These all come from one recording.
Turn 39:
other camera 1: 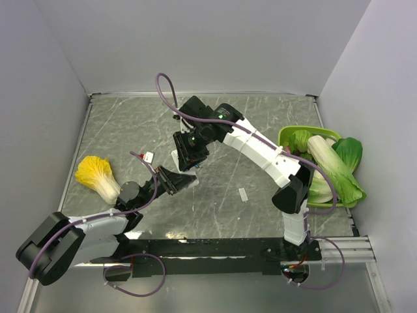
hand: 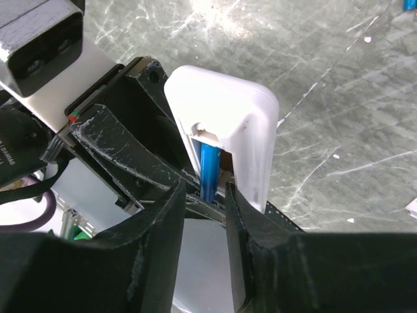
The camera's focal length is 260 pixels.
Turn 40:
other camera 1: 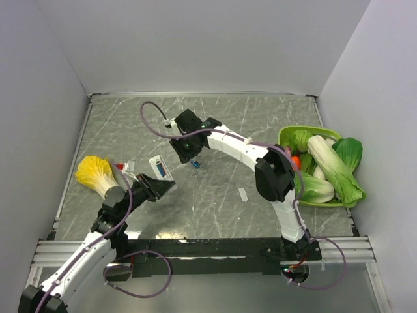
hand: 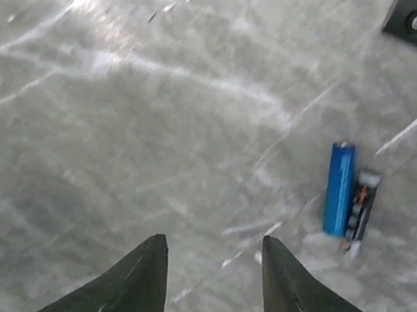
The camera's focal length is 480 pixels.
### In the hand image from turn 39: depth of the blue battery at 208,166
13 cm

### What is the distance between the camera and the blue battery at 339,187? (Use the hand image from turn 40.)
21 cm

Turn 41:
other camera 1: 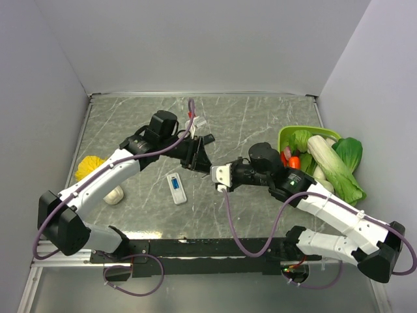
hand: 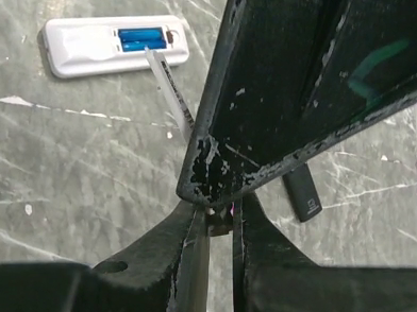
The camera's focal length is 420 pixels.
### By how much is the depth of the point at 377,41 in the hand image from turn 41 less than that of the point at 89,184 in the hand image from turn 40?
15 cm

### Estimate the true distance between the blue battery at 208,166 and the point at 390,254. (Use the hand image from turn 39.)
10 cm

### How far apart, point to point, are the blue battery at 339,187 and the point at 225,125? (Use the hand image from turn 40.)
6 cm

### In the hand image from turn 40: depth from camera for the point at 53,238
26 cm

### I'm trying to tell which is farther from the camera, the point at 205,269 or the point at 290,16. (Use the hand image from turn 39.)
The point at 205,269

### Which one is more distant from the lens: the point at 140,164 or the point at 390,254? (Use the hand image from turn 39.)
The point at 140,164

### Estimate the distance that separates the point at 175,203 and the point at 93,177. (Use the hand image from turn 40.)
4 cm

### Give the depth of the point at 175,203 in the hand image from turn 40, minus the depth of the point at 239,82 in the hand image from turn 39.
14 cm

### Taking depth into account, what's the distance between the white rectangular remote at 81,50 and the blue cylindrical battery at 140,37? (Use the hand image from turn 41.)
6 cm

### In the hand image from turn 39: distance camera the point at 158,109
17 cm

